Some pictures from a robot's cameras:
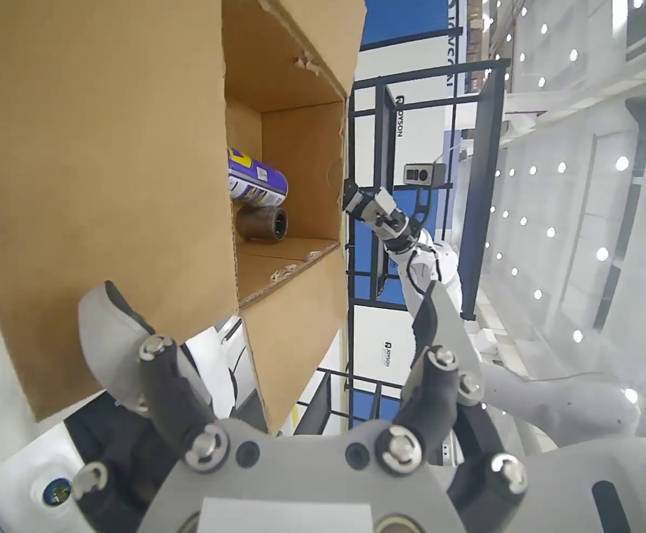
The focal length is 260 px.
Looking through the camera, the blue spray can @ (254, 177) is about 34 cm away.
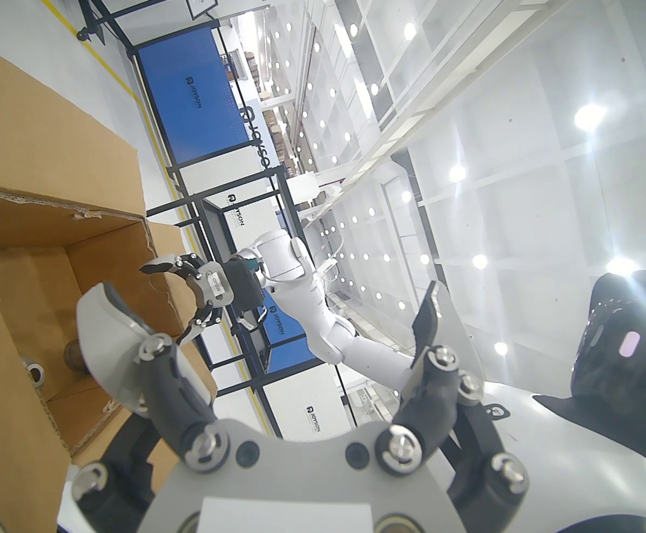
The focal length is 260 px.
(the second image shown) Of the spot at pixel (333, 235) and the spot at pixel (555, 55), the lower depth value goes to the spot at pixel (555, 55).
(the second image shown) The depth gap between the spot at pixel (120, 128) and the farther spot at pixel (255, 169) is 108 cm.
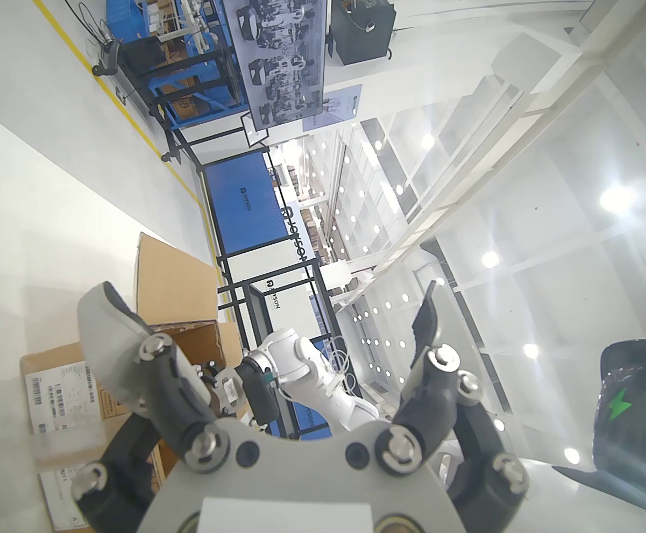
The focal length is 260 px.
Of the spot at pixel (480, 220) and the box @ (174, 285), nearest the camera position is the box @ (174, 285).
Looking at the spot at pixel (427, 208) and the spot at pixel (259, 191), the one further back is the spot at pixel (427, 208).
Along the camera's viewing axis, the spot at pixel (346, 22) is 307 cm out.
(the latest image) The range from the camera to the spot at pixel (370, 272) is 626 cm.
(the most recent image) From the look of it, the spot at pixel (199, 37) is 221 cm from the camera.
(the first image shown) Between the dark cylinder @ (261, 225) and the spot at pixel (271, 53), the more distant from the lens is the dark cylinder @ (261, 225).
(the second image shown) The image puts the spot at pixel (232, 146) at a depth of 307 cm.
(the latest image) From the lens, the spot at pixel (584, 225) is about 316 cm away.
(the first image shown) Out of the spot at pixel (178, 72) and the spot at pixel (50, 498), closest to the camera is the spot at pixel (178, 72).
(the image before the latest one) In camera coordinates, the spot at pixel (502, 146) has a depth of 359 cm.
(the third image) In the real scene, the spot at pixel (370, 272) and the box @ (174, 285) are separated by 603 cm, point to point.
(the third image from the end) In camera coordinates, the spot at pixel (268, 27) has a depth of 22 cm.
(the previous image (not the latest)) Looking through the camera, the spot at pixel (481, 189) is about 403 cm away.
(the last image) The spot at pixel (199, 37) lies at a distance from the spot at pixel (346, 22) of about 187 cm.
